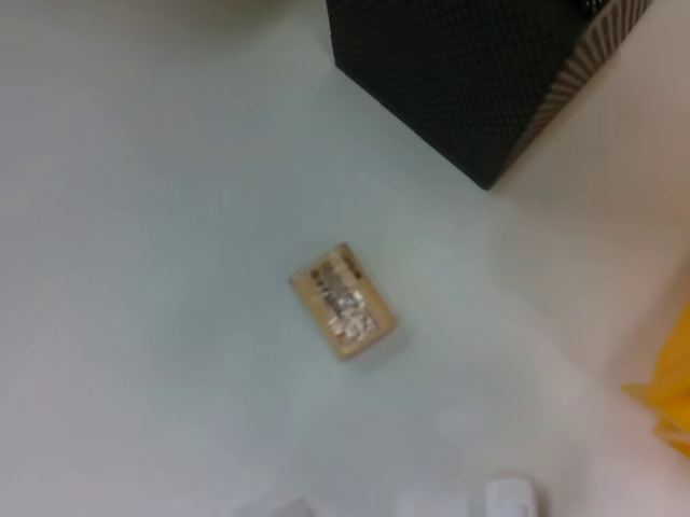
Turning the picture 90 degrees anticlockwise into portrait, which half would hold the pen holder at (x=475, y=74), the bottom or top?
Answer:
top
Pushing the pen holder at (x=475, y=74) rightward: does that bring it nearer the image centre?
Answer:
no
